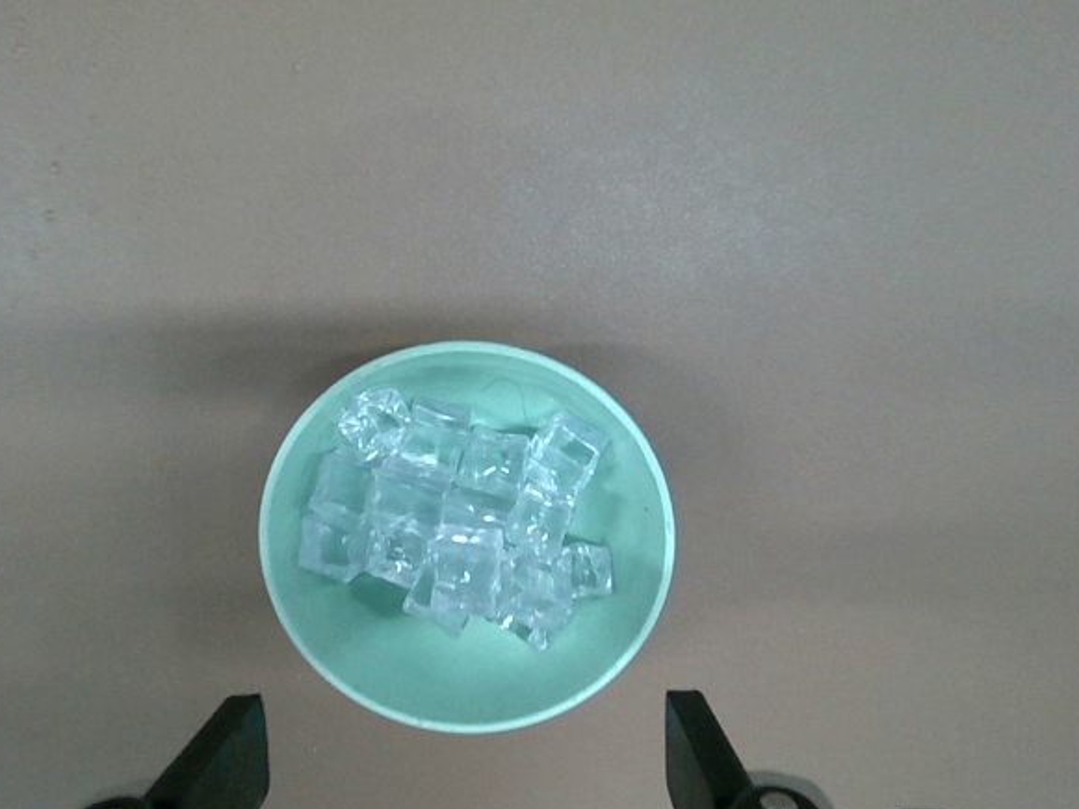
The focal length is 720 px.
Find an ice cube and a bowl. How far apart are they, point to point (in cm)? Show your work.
Ice cube: pixel (374, 418), depth ≈ 24.5 cm
Bowl: pixel (478, 681), depth ≈ 26.7 cm
Difference in the image plane ≈ 10.3 cm
Depth difference = 26.7 - 24.5 = 2.2 cm
Total distance = √(difference in the image plane² + depth difference²) = √(10.3² + 2.2²) = 10.5 cm
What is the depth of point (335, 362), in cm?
27.1
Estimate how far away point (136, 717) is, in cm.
30.5
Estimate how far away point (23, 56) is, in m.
0.244
